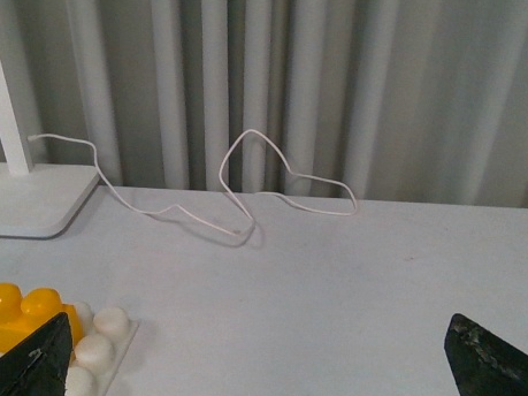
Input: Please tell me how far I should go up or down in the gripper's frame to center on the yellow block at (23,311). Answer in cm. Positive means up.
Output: -13.6
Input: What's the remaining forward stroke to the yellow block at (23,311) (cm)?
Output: 15.9
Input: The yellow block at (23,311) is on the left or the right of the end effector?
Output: left
